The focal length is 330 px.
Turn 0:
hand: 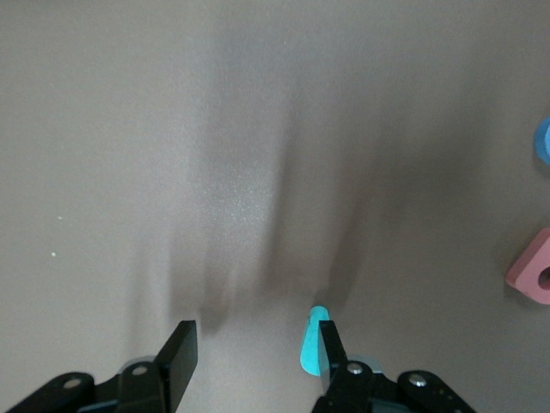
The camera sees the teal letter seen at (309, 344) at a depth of 0.16 meters.
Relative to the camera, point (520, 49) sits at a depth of 0.14 meters.
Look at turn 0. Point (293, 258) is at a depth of 0.16 meters.
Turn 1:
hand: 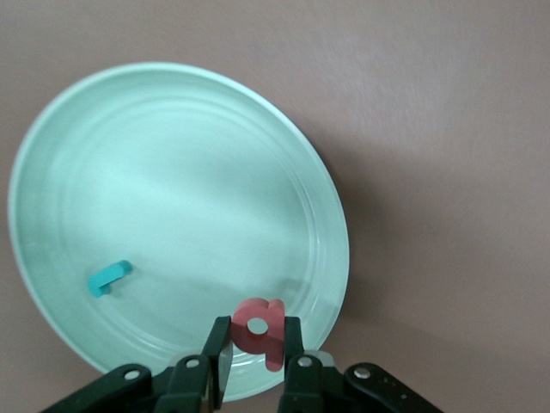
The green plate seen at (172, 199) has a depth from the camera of 0.20 meters.
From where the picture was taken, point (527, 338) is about 0.19 meters away.
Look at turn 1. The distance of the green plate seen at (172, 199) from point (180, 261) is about 0.04 meters.
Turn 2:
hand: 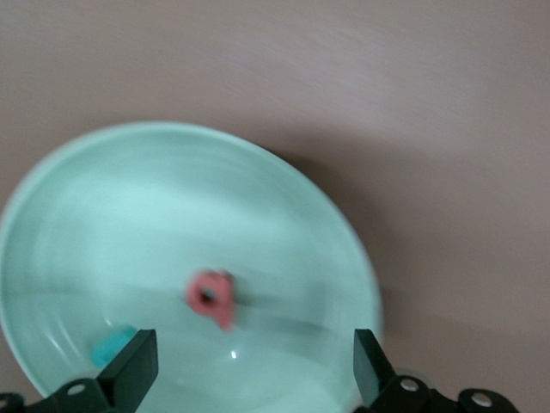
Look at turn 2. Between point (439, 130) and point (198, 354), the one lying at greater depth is point (198, 354).
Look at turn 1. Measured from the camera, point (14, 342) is 0.25 meters away.
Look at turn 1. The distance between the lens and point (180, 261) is 0.21 meters.
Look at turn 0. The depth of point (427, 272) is 0.16 meters.
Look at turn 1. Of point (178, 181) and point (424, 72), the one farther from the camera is point (178, 181).
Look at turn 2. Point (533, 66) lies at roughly 0.15 meters from the camera.
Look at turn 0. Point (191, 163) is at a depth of 0.16 meters.
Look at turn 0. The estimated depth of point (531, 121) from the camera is 0.15 meters.
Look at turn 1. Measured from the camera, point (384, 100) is 0.17 meters away.
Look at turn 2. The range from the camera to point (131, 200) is 0.18 meters.
